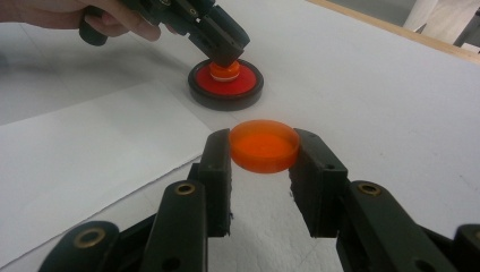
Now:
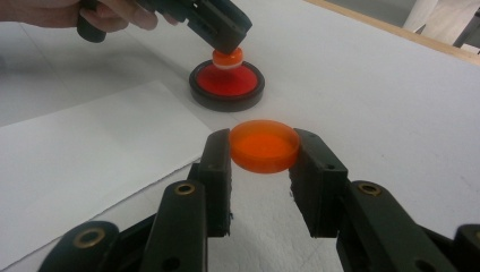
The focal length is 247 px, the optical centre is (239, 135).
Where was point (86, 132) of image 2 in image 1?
[85, 131]
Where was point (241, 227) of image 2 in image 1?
[240, 226]
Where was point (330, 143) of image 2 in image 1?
[329, 142]
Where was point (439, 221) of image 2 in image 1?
[438, 220]
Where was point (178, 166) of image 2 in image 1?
[176, 164]
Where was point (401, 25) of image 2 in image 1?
[401, 24]
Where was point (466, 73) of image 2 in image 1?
[466, 72]
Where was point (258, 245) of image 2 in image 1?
[257, 244]
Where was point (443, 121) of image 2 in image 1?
[442, 120]
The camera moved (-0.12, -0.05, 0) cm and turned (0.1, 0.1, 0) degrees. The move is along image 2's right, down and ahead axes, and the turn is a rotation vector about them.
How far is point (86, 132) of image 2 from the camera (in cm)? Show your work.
Match in image 1: (85, 131)
Lens distortion: small
With the camera's turn undone = (85, 131) rotated by (-0.1, -0.1, 0) degrees = (84, 131)
Disparity in x = 84 - 86 = -2 px, too small to triangulate
Depth by eye: about 18.4 cm
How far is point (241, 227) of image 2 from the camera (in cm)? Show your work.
Match in image 1: (240, 226)
Lens distortion: small
With the camera's turn undone = (240, 226) rotated by (-0.1, -0.1, 0) degrees = (240, 226)
Disparity in x = 240 - 241 = -1 px, too small to triangulate
Depth by eye: about 14.3 cm
